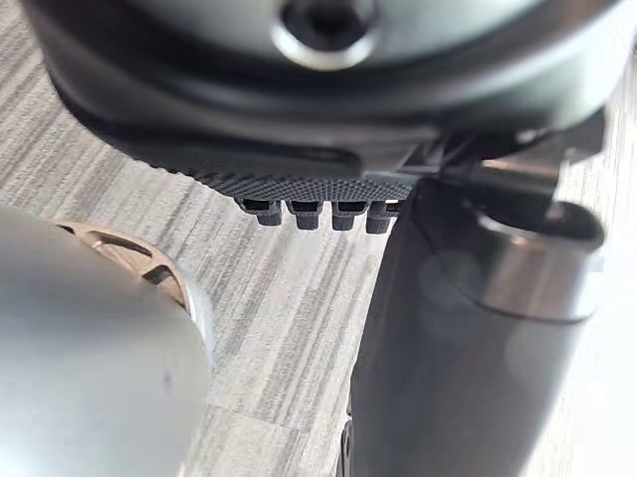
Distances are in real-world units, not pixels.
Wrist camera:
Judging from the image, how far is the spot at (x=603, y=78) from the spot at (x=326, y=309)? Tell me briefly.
Close to 0.626 meters.
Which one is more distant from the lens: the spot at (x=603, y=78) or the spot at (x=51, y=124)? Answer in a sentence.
The spot at (x=51, y=124) sits farther back.
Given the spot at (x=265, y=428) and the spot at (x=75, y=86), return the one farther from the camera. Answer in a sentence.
It would be the spot at (x=265, y=428).
